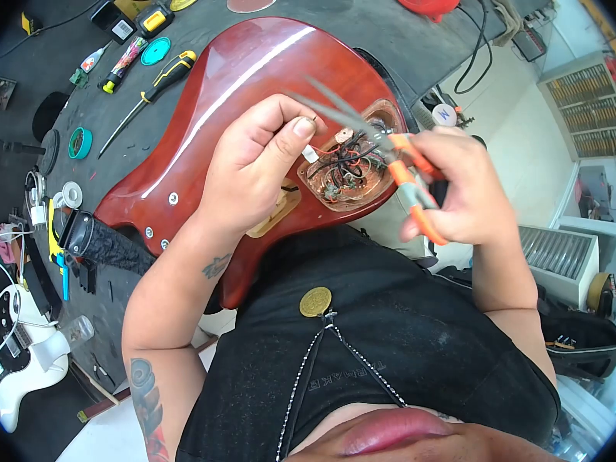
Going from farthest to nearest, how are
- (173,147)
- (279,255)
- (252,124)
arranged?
(279,255)
(173,147)
(252,124)

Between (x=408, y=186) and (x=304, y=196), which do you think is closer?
(x=408, y=186)

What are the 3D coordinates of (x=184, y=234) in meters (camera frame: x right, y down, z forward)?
(-0.116, 0.004, 0.201)

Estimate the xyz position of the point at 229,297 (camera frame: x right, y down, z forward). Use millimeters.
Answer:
(-103, 88, 291)

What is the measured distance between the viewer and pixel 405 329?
207 millimetres

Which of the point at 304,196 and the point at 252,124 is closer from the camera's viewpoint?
the point at 252,124

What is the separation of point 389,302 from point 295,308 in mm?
119

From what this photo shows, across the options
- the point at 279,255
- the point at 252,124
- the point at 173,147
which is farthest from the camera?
the point at 279,255

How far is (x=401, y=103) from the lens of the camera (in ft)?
0.909

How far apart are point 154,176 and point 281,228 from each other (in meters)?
0.185

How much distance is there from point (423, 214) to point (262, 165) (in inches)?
5.20

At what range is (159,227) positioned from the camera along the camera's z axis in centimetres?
26.7

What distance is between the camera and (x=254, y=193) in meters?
0.169

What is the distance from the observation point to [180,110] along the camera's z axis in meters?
0.245

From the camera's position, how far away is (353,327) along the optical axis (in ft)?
0.762

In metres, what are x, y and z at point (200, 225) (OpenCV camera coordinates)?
(-0.094, -0.005, 0.192)

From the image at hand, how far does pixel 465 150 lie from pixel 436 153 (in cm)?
2.8

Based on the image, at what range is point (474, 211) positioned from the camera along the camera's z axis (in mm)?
176

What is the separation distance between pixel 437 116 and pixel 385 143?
1.035 m

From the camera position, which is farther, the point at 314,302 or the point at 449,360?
the point at 314,302

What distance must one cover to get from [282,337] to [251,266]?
0.303ft

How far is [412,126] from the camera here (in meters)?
0.292

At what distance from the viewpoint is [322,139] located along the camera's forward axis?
250 mm
